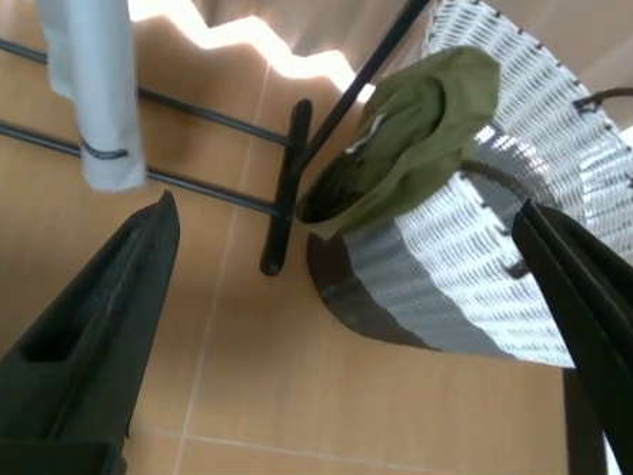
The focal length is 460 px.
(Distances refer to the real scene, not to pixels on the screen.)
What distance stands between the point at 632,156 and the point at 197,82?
754 millimetres

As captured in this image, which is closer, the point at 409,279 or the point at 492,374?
the point at 409,279

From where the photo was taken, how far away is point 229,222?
0.837 metres

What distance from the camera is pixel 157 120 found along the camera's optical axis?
0.842 m

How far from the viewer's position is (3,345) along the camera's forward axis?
66.0 centimetres

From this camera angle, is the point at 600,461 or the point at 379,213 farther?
the point at 600,461

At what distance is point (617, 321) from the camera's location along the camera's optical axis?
12.3 centimetres

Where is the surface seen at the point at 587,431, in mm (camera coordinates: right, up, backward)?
(570, -406, -945)

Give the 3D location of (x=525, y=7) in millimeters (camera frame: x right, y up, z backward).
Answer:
(373, 408, -807)

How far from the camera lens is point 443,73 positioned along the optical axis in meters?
0.417

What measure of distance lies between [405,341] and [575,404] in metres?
0.496

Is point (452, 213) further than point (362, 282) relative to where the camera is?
No

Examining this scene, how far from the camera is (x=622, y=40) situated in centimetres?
84.1

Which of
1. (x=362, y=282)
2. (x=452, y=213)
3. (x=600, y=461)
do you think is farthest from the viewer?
(x=600, y=461)

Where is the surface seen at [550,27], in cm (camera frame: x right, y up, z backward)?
(43.6, 38.8, -84.0)

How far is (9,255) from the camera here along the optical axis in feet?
2.271

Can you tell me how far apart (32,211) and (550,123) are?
2.672ft

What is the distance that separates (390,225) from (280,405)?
389mm

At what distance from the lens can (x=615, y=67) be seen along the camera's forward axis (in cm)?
90.4

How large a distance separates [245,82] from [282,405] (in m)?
0.632

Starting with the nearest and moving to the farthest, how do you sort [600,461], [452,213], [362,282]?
[452,213] < [362,282] < [600,461]

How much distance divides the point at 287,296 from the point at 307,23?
0.544 m

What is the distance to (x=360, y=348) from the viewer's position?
863 millimetres
